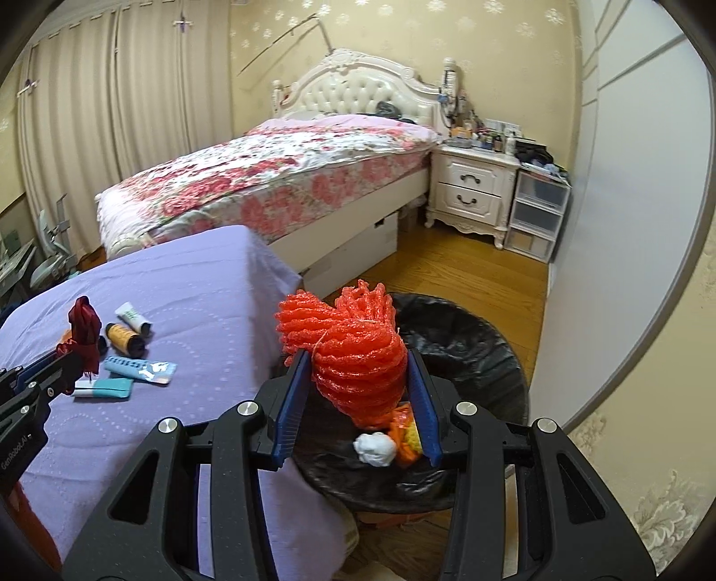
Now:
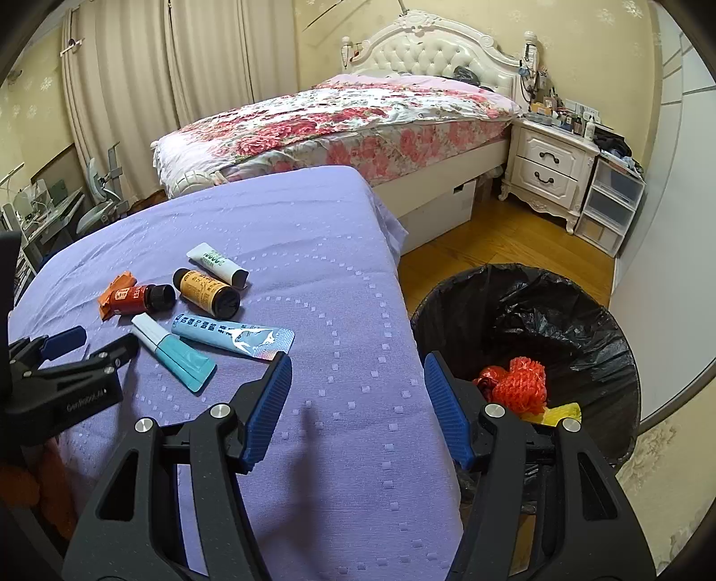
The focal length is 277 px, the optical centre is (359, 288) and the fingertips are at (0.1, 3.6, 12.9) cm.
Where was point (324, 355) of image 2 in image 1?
[190, 378]
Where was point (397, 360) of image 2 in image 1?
[233, 379]
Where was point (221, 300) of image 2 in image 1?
[132, 344]
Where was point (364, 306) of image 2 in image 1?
[219, 343]
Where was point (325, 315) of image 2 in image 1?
[194, 351]
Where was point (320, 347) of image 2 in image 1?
[188, 372]
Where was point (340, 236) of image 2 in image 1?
[215, 291]
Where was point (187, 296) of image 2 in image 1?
[113, 343]
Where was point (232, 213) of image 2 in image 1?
[149, 276]
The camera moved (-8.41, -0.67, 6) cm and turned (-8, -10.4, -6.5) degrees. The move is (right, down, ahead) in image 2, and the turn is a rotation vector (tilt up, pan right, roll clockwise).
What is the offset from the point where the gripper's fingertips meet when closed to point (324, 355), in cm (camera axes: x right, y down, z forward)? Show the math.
Same point in image 1: (190, 378)
Lens distortion: too large to triangulate
Estimated depth ≈ 14.9 cm
Right of the camera = (x - centre x) · depth / focal length = (324 - 359) · 14.9 / 277 = -1.9 cm
Down from the camera = (y - centre y) · depth / focal length = (355 - 288) · 14.9 / 277 = 3.6 cm
From the fingertips = (right, down, depth) - fingertips = (-1.9, 3.6, 14.9) - (0.1, 3.6, 12.9) = (-2.0, 0.0, 2.0) cm
Would the fingertips close on that exact spot? no
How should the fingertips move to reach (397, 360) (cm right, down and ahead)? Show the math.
Same point in image 1: (233, 379)
Lens distortion: too large to triangulate
Estimated depth ≈ 14.3 cm
Right of the camera ≈ 2.0 cm
Down from the camera ≈ 3.9 cm
From the fingertips = (right, down, depth) - fingertips = (2.0, 3.9, 14.3) - (0.1, 3.6, 12.9) = (1.9, 0.3, 1.4) cm
Would the fingertips close on that exact spot? maybe
